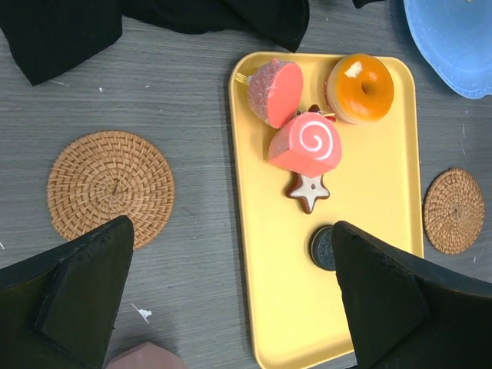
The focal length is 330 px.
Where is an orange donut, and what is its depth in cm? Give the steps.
Location: (359, 84)
Opposite edges: (360, 54), (360, 123)
Size in pixels = 123 - 54 = 69 px
Physical size ≈ 6.5 cm
Depth = focal length * physical size / size in pixels = 330 * 6.5 / 69 = 31.1 cm
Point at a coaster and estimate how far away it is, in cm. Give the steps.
Location: (110, 178)
Opposite edges: (48, 180), (173, 195)
Size in pixels = sqrt((173 - 48)^2 + (195 - 180)^2) = 126 px
Physical size ≈ 9.5 cm
Depth = focal length * physical size / size in pixels = 330 * 9.5 / 126 = 24.9 cm
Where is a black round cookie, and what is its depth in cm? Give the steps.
Location: (320, 250)
Opposite edges: (320, 228), (322, 269)
Size in pixels = sqrt((322 - 320)^2 + (269 - 228)^2) = 41 px
Physical size ≈ 4.0 cm
Depth = focal length * physical size / size in pixels = 330 * 4.0 / 41 = 32.2 cm
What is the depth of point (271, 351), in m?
0.325
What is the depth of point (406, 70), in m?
0.361
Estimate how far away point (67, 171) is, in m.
0.251
